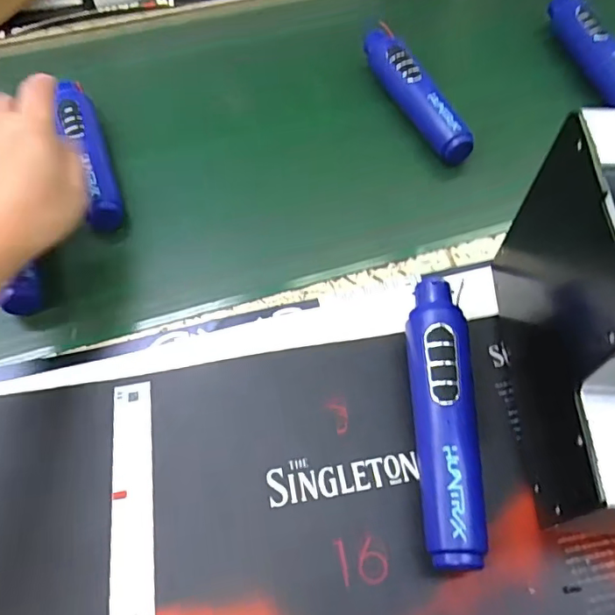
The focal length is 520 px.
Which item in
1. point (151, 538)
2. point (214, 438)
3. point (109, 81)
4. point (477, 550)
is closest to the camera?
point (477, 550)

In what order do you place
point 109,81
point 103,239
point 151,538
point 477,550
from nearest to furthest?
1. point 477,550
2. point 151,538
3. point 103,239
4. point 109,81

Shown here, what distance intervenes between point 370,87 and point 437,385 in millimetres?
330

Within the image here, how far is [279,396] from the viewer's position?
0.339 m

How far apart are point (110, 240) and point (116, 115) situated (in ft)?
0.475

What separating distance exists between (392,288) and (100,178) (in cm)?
25.5

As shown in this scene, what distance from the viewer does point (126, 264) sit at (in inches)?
17.46

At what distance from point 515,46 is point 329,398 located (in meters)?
0.585

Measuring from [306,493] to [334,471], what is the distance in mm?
21

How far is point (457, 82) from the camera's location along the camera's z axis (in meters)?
0.704

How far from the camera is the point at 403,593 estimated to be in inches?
10.97

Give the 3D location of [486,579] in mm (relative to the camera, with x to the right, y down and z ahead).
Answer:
(97, 147, 280)

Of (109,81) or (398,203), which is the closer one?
(398,203)

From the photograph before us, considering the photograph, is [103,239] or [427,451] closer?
[427,451]

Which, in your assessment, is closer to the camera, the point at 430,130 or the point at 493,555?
the point at 493,555

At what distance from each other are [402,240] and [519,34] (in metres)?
0.414

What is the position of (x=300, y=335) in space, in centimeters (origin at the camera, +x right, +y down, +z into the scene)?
(-0.5, 2.0, 36.2)

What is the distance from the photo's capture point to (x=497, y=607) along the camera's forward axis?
0.275 meters

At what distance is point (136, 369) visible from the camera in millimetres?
351

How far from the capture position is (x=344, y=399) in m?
0.339

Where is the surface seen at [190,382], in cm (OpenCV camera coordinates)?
(-7.8, 5.0, 34.7)

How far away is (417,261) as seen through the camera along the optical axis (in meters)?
0.402

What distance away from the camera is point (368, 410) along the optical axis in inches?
13.20
